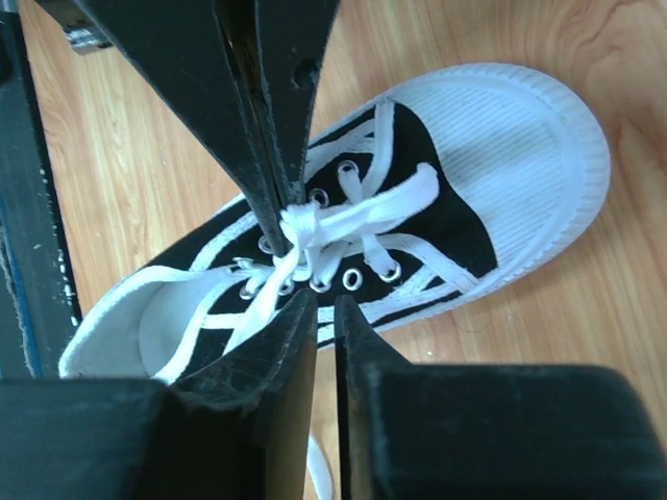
1. Let me know the depth of the spot at pixel column 458, row 340. [mm]
201
2. Could you work out the distance between the spot at pixel column 530, row 220 and the spot at pixel column 134, row 226, in mm?
253
3. Identify whichever of the spot at pixel column 217, row 33 and the spot at pixel column 530, row 220 lies farther from the camera.
spot at pixel column 530, row 220
4. Distance of the spot at pixel column 134, row 226 from the lens, in mm?
303
